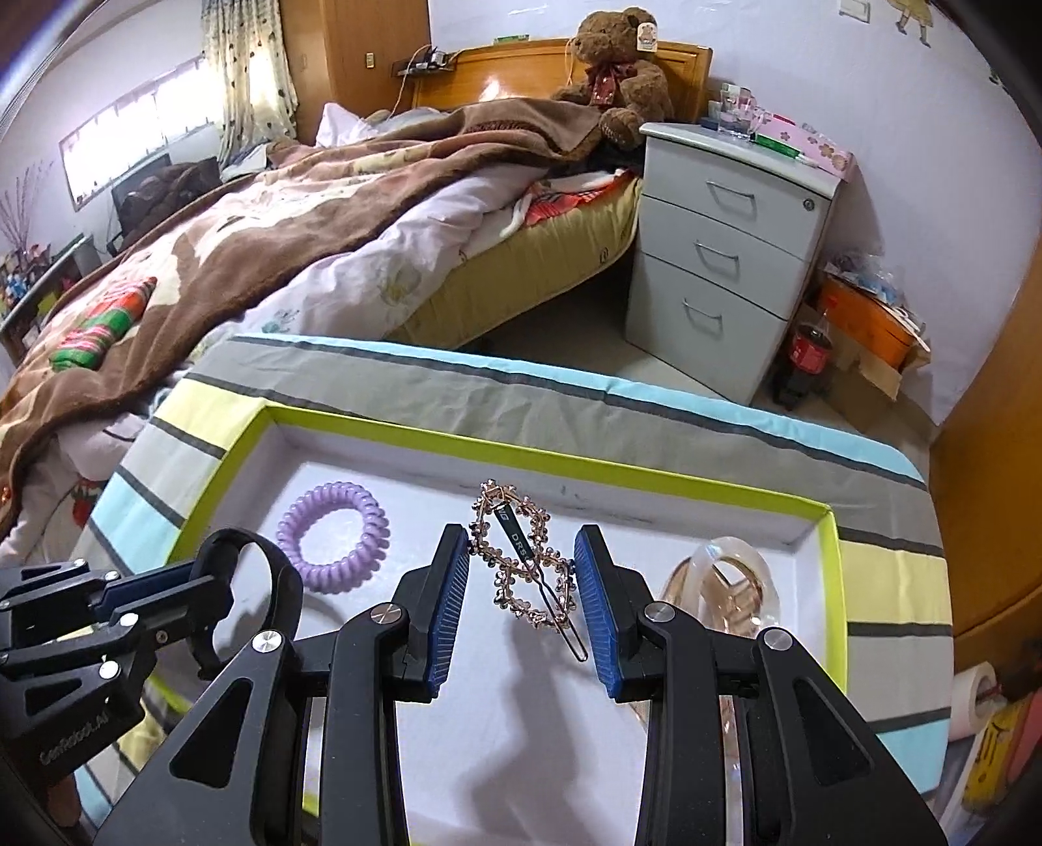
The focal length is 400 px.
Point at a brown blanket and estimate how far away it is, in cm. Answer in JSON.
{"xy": [244, 239], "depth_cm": 51.1}
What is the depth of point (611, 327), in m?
1.052
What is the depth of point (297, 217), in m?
0.636
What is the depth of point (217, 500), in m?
0.152
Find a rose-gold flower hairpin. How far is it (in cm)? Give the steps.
Location: (497, 498)
Opposite edges: (496, 589), (565, 557)
Size in the image = sqrt((565 - 496)**2 + (589 - 557)**2) = 76 px
Physical size ~ 2.4 cm
Depth = focal length * physical size / size in the image = 400 * 2.4 / 76 = 12.6 cm
